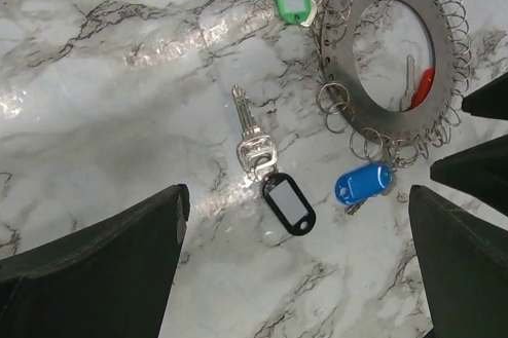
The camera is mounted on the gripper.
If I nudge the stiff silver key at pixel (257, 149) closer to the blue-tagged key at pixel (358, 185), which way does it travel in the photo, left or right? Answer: right
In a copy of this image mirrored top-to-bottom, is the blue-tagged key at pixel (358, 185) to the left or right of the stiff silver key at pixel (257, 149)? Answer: right
